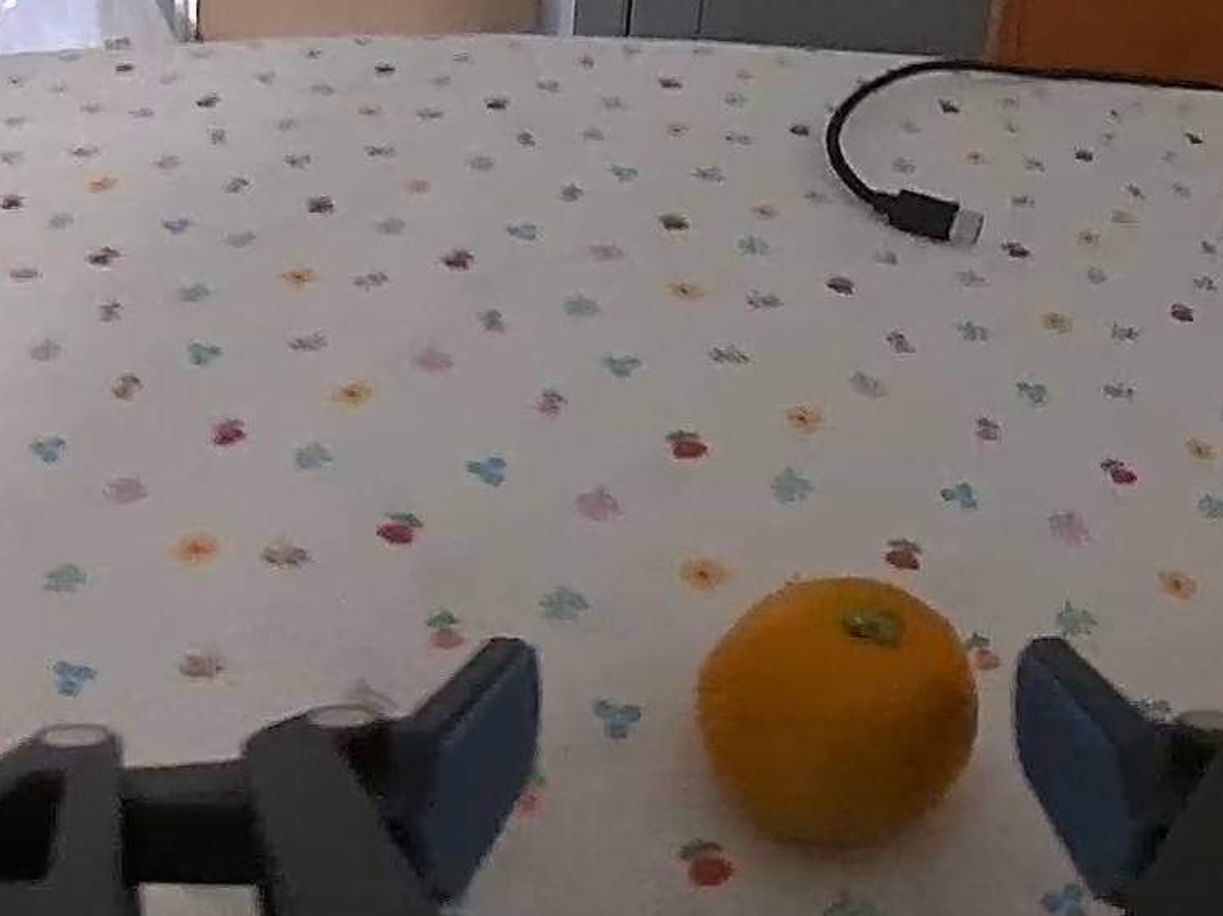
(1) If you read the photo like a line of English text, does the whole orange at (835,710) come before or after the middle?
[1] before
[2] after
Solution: 2
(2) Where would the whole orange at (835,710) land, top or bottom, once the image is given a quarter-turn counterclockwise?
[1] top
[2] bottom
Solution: 1
